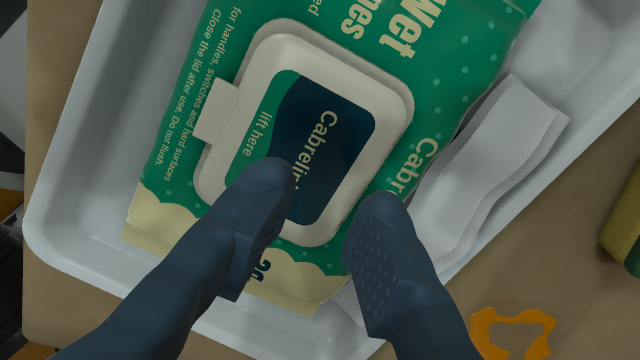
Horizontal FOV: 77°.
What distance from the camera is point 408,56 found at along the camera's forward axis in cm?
15.9

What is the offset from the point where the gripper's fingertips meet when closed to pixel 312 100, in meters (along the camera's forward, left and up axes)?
(0.025, 0.003, 0.043)

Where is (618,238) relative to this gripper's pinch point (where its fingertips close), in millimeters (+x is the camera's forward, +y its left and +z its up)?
(85, -164, -21)

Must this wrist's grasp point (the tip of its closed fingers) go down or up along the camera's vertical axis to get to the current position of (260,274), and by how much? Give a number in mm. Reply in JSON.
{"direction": "down", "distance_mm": 39}

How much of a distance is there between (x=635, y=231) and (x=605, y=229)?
0.067 feet

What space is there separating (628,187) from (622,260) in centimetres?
4.0

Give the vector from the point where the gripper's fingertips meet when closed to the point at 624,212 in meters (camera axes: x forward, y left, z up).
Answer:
(0.083, -0.166, -0.007)

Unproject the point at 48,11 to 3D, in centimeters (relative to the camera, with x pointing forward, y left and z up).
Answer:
(19.1, 12.9, 8.0)

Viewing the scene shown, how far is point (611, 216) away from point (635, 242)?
0.022 metres

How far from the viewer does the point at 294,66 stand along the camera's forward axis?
154 mm

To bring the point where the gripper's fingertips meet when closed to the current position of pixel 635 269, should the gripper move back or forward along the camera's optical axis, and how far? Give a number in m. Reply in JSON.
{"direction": "forward", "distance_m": 0.073}

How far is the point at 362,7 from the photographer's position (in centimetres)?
15.1

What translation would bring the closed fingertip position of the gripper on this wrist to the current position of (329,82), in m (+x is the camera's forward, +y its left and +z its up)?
(0.021, -0.004, 0.049)

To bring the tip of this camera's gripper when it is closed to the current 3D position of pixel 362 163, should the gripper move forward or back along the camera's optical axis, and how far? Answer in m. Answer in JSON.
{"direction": "forward", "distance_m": 0.037}

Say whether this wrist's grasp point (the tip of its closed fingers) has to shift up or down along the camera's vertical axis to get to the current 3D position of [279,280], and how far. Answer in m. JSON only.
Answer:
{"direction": "down", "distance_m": 0.043}

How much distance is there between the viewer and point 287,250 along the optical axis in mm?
203

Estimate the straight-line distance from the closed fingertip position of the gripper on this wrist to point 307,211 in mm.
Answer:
48

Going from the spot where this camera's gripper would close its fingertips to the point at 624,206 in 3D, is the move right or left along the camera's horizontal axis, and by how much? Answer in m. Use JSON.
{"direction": "right", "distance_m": 0.166}

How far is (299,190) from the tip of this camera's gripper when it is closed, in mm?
45

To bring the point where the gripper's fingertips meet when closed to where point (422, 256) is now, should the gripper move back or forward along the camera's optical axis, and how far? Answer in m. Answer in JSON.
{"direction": "back", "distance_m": 0.022}
